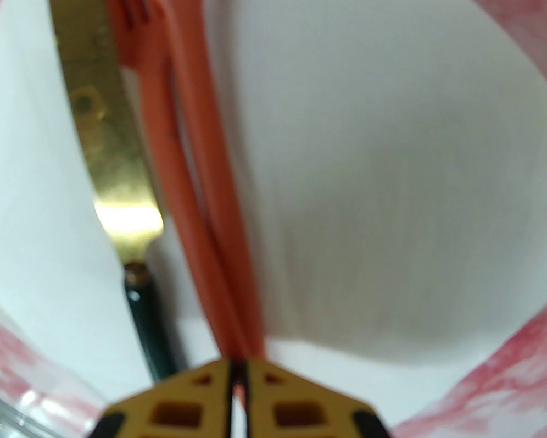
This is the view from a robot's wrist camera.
Guess how far the napkin at [377, 150] is from the lens.
Options: 3.7 centimetres | 7.9 centimetres
7.9 centimetres
Compare the depth of point [478, 307] and point [122, 408]; which is closer to the camera?
Options: point [478, 307] | point [122, 408]
point [122, 408]
Straight-line distance, the napkin at [377, 150] to point [105, 142]?
Options: 1.7 centimetres | 4.1 centimetres | 2.6 centimetres | 6.3 centimetres
6.3 centimetres
Is the spoon at [189, 40] less than 10 centimetres from the camera?
Options: No | Yes
Yes
What's the spatial distance between point [111, 150] and the spoon at [189, 40]?
Options: 5.8 centimetres | 3.3 centimetres
3.3 centimetres
